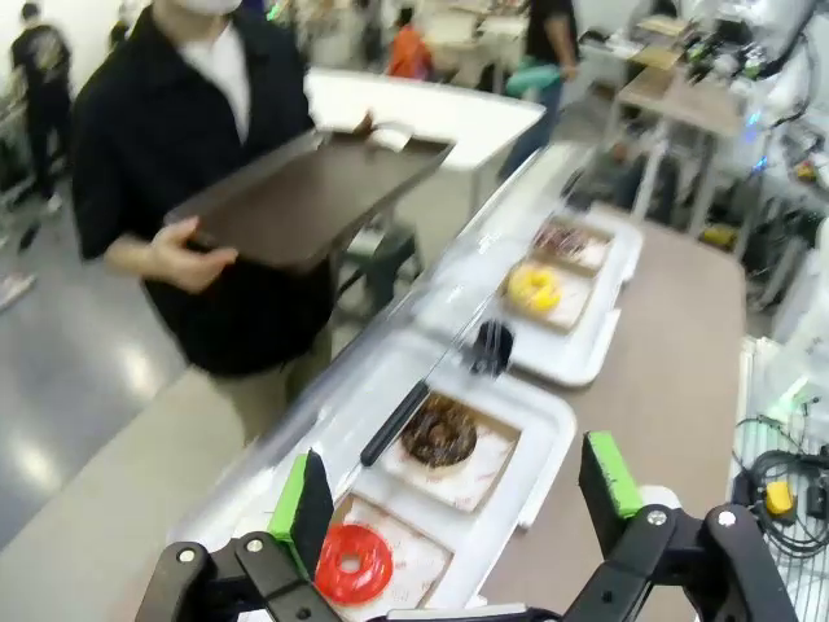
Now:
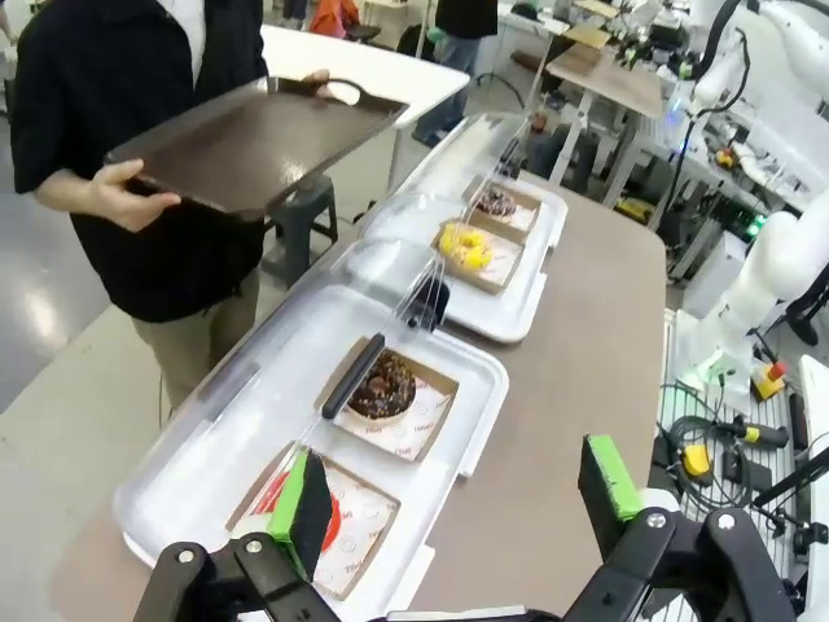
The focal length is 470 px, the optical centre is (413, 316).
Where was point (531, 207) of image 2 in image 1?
[604, 242]
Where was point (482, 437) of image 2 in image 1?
[544, 485]
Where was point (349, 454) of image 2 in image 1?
[407, 504]
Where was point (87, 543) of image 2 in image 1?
[145, 576]
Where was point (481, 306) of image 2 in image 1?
[549, 348]
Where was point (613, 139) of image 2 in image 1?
[695, 163]
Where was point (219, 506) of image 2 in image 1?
hidden
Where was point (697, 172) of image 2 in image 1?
[778, 189]
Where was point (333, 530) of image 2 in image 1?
[384, 578]
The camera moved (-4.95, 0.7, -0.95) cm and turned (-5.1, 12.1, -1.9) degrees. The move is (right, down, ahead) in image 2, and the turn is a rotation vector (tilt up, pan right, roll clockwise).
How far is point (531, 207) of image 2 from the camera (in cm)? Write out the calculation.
Match in image 1: (604, 242)
Lens distortion: too large to triangulate
Estimated depth ~ 92.5 cm
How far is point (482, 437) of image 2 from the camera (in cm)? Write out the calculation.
Match in image 1: (544, 485)
Lens distortion: too large to triangulate
Estimated depth ~ 55.5 cm
